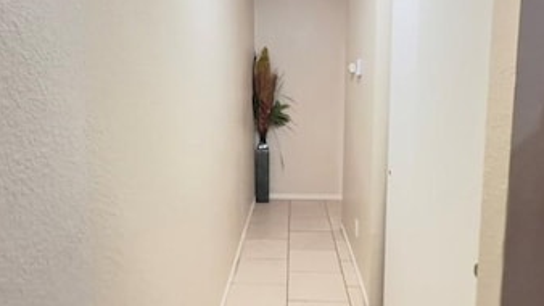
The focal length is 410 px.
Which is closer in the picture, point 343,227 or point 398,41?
point 398,41

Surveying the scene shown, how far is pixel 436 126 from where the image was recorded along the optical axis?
1.47 meters

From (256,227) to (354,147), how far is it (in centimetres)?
132

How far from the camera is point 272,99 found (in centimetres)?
467

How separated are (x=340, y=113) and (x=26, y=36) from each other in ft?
14.2

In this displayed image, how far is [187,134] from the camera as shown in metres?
1.71

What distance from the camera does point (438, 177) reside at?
1.46m

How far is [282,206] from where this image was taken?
471 centimetres

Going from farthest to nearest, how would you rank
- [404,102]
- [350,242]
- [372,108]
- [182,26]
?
[350,242], [372,108], [404,102], [182,26]

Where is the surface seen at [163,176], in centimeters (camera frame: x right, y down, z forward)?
(-36, 7, 138)

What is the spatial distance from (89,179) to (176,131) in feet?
2.20

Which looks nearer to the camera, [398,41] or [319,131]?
[398,41]

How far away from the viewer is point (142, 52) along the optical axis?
3.79 feet

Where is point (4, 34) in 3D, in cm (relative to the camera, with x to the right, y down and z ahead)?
(-39, -17, 60)

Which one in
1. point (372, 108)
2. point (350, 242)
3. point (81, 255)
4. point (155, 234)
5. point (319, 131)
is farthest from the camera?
point (319, 131)

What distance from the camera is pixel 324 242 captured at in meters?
3.68

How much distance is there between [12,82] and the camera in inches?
24.5

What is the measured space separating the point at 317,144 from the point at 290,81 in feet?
2.65

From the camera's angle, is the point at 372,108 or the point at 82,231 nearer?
the point at 82,231

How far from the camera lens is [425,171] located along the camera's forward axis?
63.2 inches

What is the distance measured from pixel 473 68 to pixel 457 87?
0.13 meters

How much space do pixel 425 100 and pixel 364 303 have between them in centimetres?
159

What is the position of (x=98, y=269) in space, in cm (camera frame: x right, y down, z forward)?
(-38, 25, 92)
